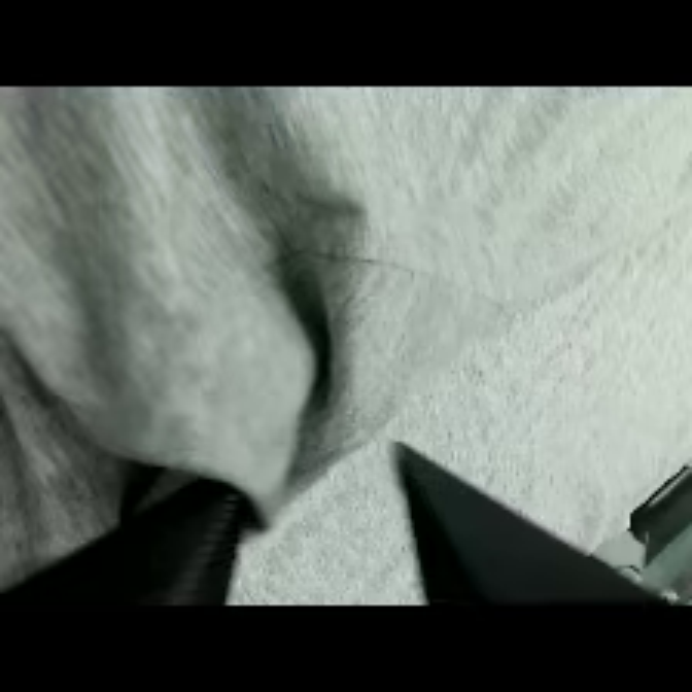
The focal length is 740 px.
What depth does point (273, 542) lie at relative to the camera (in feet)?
0.83

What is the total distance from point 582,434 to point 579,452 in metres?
0.01

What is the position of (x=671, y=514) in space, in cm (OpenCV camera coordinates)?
(23.8, 10.7, 50.5)

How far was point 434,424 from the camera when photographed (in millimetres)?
286

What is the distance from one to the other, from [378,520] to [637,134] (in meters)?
0.20

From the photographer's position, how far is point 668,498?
0.51 m

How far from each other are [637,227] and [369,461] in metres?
0.17

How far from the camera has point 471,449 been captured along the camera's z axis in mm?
309

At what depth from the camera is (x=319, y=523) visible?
26.3cm

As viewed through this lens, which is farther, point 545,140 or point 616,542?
point 616,542

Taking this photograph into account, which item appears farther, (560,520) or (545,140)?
(560,520)

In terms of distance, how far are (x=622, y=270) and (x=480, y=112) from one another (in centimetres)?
13.3

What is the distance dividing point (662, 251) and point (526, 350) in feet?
0.35

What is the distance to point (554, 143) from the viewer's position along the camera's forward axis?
0.923ft

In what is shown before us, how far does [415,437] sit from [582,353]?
0.358 feet

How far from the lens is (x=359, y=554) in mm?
283

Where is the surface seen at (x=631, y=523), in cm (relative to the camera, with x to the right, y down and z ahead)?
(20.3, 10.9, 48.8)

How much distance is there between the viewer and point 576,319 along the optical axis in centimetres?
32.9

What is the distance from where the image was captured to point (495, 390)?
0.31 meters

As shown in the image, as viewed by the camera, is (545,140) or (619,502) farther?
(619,502)

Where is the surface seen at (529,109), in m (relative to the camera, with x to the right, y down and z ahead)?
(0.074, -0.089, 0.266)
